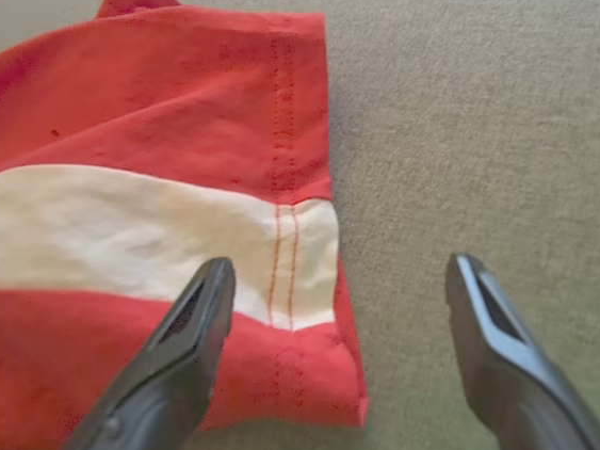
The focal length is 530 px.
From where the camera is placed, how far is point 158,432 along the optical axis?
0.076 m

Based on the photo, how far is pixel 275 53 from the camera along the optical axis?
0.580 feet

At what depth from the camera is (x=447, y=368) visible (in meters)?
0.126

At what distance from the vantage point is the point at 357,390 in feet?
0.385

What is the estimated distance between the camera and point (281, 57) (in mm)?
176

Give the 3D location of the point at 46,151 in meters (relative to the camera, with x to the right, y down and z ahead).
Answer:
(-0.075, -0.022, 0.161)

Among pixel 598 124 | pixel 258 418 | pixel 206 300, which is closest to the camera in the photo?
pixel 206 300

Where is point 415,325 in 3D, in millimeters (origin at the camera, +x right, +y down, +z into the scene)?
(30, 26, 134)

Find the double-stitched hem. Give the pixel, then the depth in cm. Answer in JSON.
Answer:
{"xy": [287, 119], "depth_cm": 17.0}

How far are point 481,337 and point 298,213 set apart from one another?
0.262ft

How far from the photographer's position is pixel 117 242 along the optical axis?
0.463ft

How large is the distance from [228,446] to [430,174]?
0.096m

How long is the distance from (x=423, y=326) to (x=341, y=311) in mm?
21

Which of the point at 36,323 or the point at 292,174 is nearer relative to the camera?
the point at 36,323

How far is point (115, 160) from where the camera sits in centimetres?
15.8

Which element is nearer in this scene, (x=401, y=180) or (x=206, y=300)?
(x=206, y=300)

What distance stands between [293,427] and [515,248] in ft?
0.242

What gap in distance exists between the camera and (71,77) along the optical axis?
0.185m
